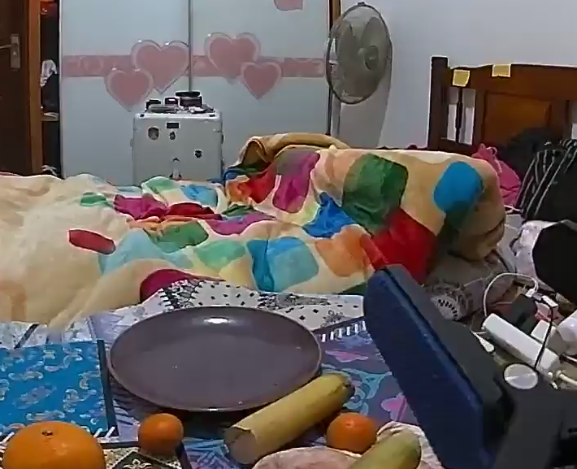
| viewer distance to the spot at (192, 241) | 0.884 m |
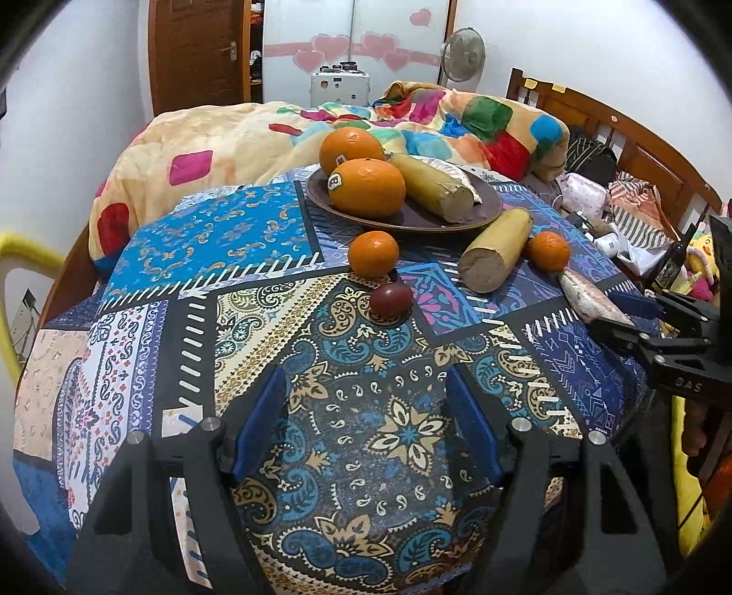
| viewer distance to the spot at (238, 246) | 0.207 m |
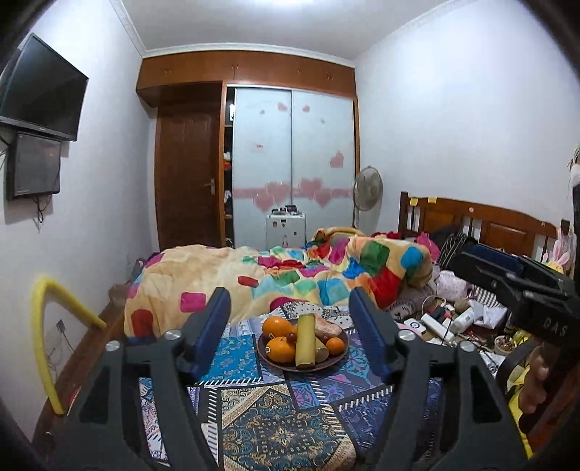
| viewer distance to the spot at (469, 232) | 1.140 m |
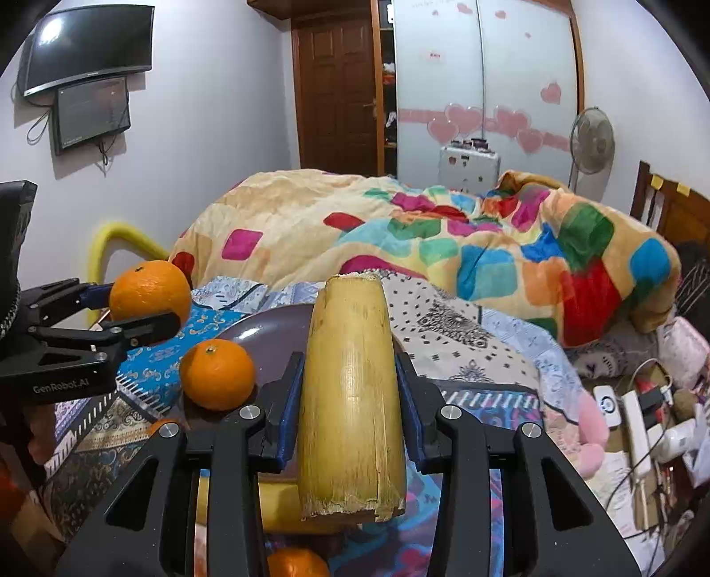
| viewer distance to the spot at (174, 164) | 1.190 m |
